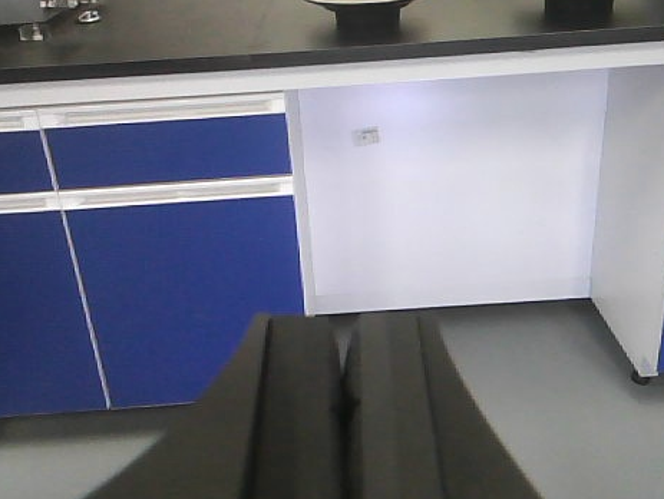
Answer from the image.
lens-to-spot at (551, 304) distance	1.7 meters
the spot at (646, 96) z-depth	1.3 meters
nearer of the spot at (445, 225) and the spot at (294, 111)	the spot at (294, 111)
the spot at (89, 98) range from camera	1.1 meters
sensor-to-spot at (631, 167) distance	1.4 meters
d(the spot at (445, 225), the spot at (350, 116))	0.3 meters
